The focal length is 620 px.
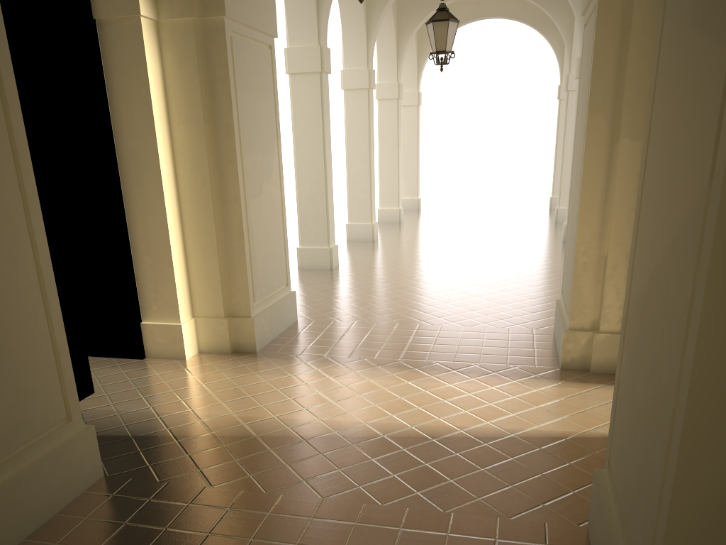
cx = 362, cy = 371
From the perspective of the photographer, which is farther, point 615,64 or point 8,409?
point 615,64

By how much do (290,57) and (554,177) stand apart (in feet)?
42.7

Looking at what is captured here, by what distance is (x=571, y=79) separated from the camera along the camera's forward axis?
667 inches

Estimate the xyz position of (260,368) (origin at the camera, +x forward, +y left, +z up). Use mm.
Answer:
(6933, 1144, 33)

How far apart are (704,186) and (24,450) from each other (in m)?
4.01

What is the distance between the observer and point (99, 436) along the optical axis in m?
5.40

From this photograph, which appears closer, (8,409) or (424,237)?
(8,409)

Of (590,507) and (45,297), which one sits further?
(45,297)

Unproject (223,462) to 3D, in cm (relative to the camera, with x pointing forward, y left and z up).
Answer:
(489, 110, -71)

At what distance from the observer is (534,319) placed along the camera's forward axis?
28.0 feet

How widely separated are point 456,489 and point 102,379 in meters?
4.27

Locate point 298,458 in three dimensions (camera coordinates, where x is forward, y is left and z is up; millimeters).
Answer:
(4906, 507, -688)

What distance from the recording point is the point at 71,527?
4.09 m

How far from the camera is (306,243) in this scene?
12.3 m

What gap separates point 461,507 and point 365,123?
42.0 feet

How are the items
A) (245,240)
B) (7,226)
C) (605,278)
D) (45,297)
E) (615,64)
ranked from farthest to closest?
(245,240)
(605,278)
(615,64)
(45,297)
(7,226)

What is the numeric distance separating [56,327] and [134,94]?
11.0 feet

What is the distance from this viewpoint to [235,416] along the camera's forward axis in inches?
225

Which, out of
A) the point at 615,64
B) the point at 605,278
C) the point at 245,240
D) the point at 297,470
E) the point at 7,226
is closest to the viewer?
the point at 7,226

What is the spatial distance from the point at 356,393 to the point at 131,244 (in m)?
3.14

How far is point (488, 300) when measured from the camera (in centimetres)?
962

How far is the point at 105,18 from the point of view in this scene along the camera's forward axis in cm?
620

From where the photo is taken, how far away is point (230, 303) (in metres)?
7.39
